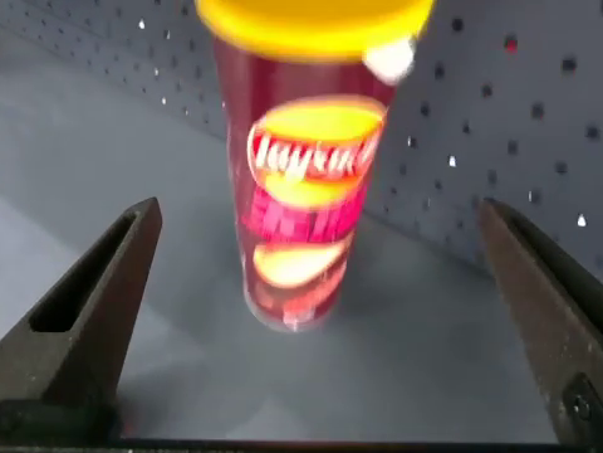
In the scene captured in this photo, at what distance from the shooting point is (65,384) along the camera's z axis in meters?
0.073

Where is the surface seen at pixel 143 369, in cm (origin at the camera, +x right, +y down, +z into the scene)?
(-9.8, 8.9, 25.5)

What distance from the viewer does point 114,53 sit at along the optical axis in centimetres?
37.3

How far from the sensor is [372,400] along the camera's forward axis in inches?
9.79

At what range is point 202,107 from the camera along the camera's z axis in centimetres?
35.2

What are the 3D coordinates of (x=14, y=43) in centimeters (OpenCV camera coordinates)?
(-30.6, -19.6, 43.4)

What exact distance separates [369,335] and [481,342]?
7.3 centimetres

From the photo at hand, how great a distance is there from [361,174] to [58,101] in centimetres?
35.9

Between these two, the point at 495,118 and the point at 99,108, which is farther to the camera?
the point at 99,108

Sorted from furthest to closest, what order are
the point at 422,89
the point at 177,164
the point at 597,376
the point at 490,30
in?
the point at 177,164 > the point at 422,89 > the point at 490,30 > the point at 597,376

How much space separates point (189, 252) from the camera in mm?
303

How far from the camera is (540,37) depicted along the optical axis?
0.618 feet

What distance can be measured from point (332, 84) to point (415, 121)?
0.155 metres

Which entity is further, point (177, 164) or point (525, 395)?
point (177, 164)

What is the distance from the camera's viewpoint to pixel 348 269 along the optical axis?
0.971 feet

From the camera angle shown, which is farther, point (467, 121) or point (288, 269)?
point (467, 121)

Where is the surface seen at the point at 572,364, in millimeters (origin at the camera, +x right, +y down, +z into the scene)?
(54, 27, 84)

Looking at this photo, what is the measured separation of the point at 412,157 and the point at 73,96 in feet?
1.066

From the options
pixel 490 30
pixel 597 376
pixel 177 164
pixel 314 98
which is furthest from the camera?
pixel 177 164

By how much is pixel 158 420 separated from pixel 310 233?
0.504ft

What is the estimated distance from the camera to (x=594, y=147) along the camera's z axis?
0.211m

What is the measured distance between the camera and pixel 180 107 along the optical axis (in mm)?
368

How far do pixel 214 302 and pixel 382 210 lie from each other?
0.142 m
